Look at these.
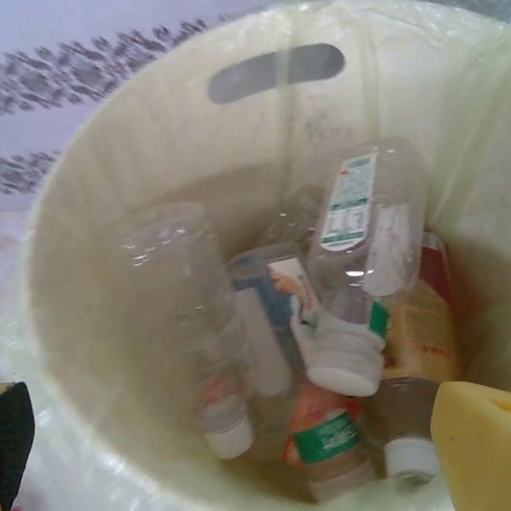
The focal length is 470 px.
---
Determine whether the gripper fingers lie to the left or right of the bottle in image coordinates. left
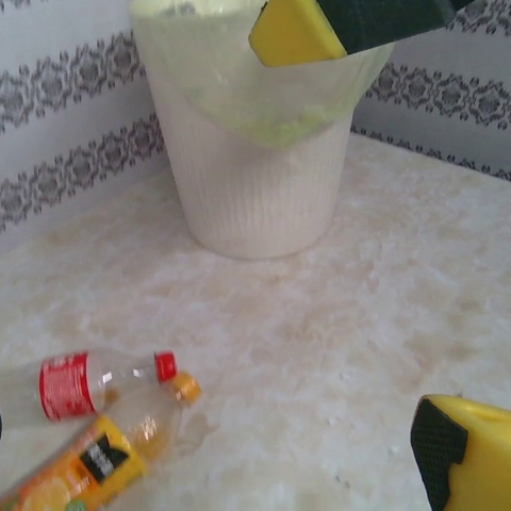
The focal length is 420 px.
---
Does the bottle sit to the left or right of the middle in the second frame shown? left
